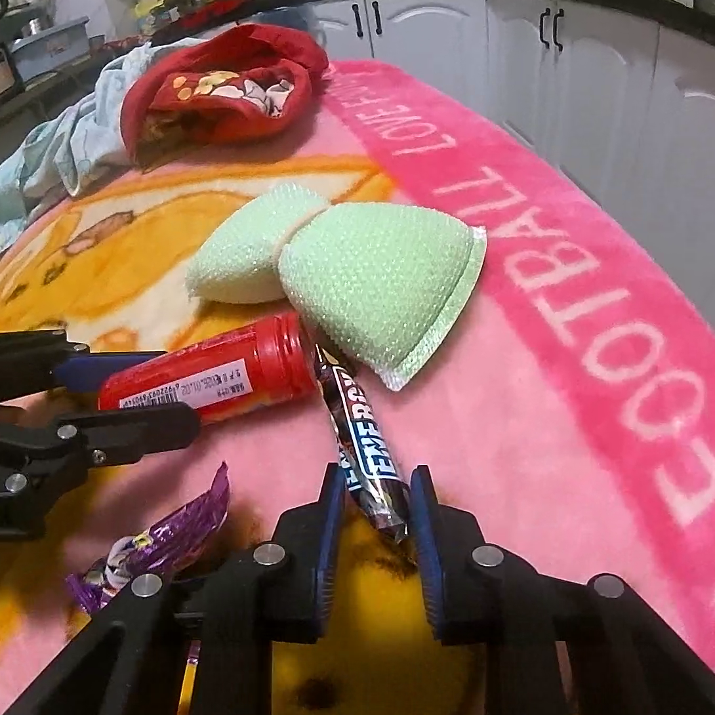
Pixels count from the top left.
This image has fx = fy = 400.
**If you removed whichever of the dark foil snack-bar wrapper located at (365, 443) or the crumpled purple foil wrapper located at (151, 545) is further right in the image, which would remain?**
the crumpled purple foil wrapper

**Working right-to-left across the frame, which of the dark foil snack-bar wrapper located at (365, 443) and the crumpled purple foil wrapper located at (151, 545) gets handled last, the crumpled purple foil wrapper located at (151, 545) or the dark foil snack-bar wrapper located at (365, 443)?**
the crumpled purple foil wrapper

